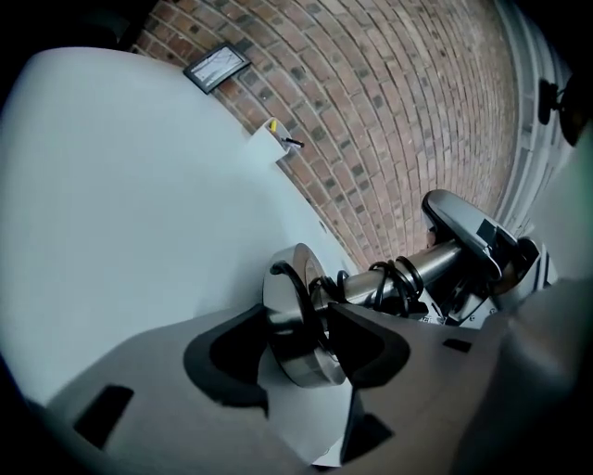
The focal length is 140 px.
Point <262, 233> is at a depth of 8 in.
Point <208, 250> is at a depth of 4 in.
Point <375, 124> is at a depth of 14 in.
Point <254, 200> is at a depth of 8 in.
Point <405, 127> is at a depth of 14 in.
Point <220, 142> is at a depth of 8 in.
